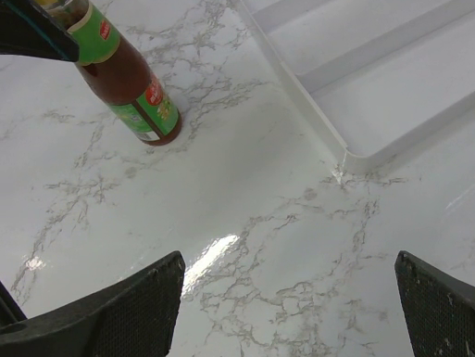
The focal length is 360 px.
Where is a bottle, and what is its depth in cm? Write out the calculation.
Pixel: (116, 71)
Opposite edges: (83, 76), (128, 42)
Size in pixels = sqrt((128 - 83)^2 + (76 - 42)^2) = 56 px
Physical size ≈ 4.5 cm
Depth = focal length * physical size / size in pixels = 360 * 4.5 / 56 = 28.9 cm
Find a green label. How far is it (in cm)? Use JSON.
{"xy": [95, 34], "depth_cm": 26.0}
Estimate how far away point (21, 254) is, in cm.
37.0
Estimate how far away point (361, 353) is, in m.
0.32
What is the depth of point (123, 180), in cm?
38.6
